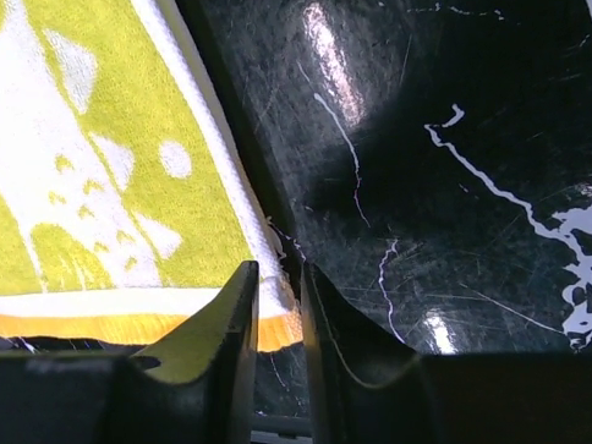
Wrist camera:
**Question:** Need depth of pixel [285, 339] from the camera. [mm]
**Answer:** 184

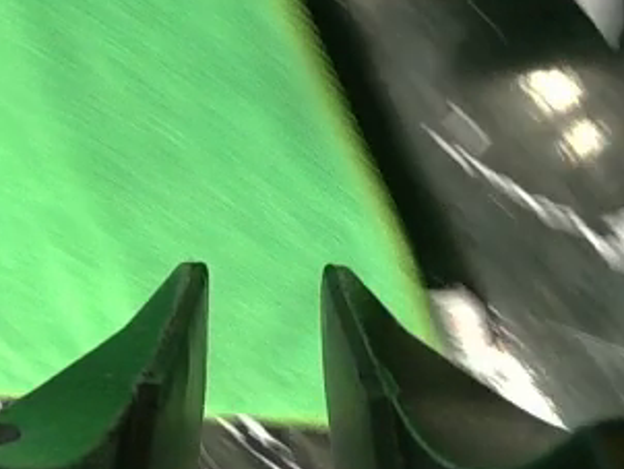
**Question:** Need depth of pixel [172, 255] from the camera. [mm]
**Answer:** 235

